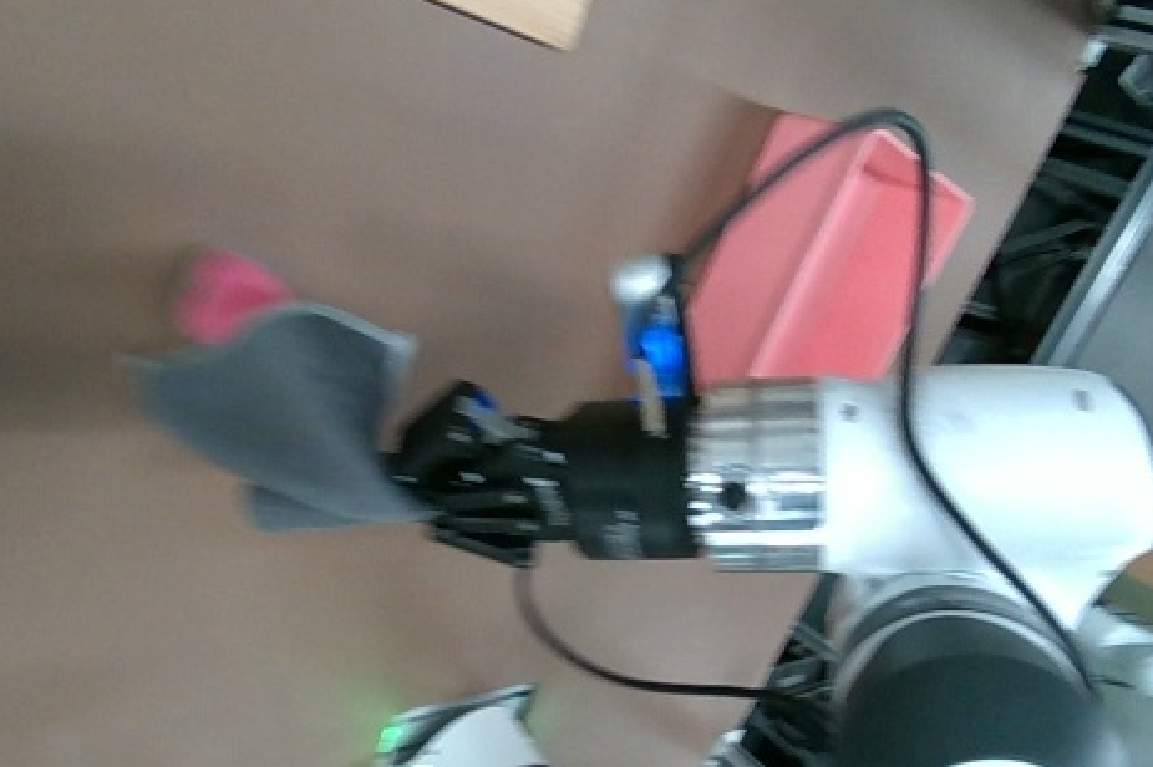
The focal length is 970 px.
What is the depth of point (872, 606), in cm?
46.0
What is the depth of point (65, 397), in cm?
57.0
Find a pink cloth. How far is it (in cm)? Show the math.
Pixel: (225, 290)
Endpoints: (174, 320), (261, 267)
Size in pixels = √((261 − 174)² + (320 − 267)²) = 102 px
Real size ≈ 6.3 cm
Depth = focal length × real size ÷ size in pixels = 970 × 6.3 ÷ 102 = 59.9 cm
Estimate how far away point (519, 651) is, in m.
1.052
